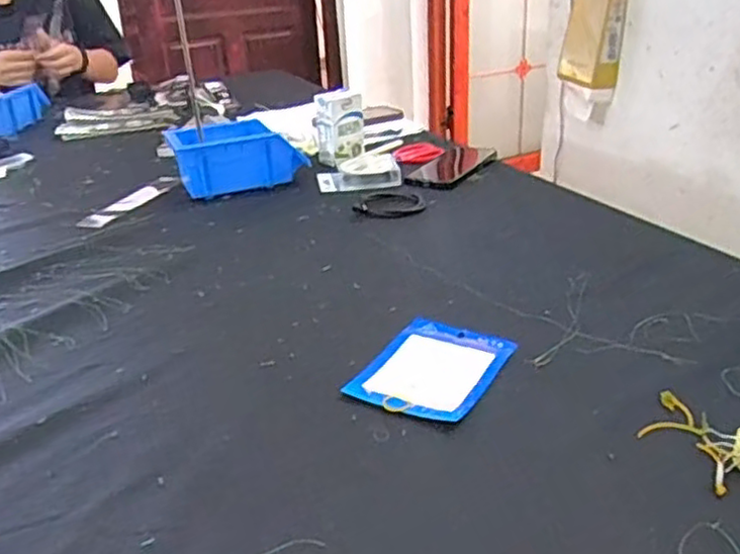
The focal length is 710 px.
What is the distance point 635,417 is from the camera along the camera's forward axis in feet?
1.683

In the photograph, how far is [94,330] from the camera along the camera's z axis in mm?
662

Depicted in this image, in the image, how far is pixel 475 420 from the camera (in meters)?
0.522

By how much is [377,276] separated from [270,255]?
13.7cm

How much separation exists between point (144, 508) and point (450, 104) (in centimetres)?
234.9

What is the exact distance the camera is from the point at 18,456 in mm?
513

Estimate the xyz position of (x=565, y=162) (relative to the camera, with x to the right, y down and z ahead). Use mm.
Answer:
(523, -307, 1905)

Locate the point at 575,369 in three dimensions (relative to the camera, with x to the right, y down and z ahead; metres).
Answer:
(0.167, 0.075, 0.578)

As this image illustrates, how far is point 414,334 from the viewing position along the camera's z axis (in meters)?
0.622

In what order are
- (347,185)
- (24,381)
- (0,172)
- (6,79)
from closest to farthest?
1. (24,381)
2. (347,185)
3. (0,172)
4. (6,79)

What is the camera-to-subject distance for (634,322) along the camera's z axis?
2.050 feet

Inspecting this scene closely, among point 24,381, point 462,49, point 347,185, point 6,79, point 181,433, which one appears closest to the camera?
point 181,433

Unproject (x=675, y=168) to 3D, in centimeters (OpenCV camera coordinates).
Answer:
(68.6, -24.4, 159.6)

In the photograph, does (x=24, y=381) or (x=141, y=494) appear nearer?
(x=141, y=494)

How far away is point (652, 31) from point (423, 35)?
110.2cm

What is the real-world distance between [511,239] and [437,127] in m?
1.887

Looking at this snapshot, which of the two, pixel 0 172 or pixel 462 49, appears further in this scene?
pixel 462 49

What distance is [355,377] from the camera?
57.6cm

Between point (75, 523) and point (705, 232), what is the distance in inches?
56.90

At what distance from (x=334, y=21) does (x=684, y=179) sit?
5.024 feet

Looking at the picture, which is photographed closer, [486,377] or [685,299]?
[486,377]

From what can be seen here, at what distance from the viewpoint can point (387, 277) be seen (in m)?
0.740

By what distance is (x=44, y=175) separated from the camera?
1.100 metres
